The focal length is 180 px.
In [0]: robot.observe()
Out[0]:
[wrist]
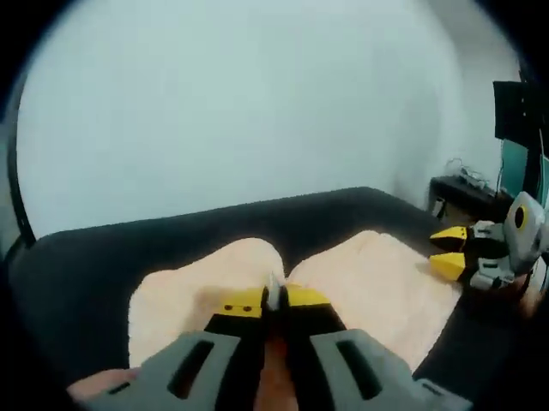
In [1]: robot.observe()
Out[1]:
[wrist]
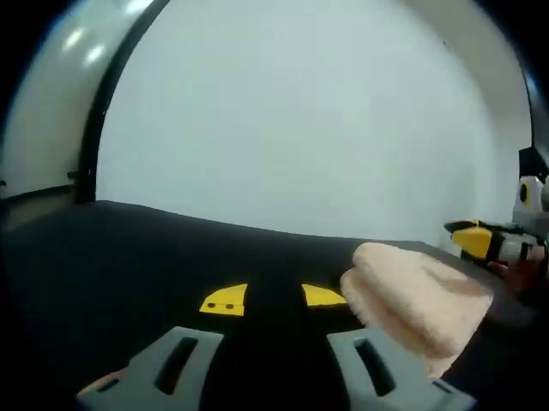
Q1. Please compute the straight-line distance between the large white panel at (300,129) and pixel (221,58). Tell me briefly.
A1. Somewhere around 316 millimeters.

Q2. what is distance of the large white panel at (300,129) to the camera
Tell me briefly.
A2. It's roughly 446 millimeters from the lens.

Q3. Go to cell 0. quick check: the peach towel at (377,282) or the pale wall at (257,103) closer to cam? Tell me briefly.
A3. Pretty sure it's the peach towel.

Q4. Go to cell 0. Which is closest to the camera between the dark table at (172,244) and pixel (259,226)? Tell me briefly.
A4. The dark table at (172,244), I think.

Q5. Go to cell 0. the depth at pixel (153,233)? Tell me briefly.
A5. 292 millimeters.

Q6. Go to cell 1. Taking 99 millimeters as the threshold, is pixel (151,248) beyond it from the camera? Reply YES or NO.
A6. YES

